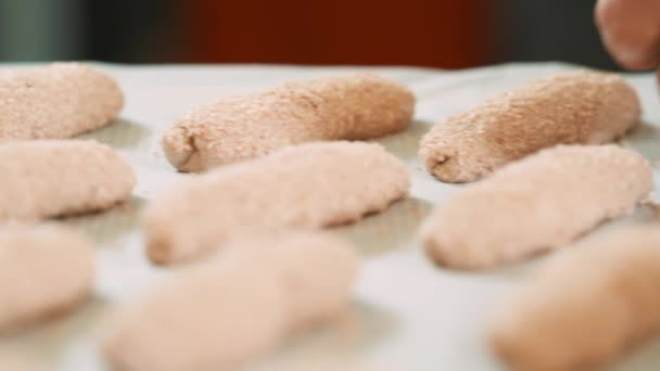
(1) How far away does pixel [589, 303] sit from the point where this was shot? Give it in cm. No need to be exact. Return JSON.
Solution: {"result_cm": 37}
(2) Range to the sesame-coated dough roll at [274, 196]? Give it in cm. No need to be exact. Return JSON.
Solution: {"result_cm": 45}
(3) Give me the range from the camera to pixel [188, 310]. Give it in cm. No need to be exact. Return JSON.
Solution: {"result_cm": 36}
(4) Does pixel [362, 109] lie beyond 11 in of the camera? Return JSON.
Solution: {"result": true}
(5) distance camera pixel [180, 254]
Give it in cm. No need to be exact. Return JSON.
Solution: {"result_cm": 43}
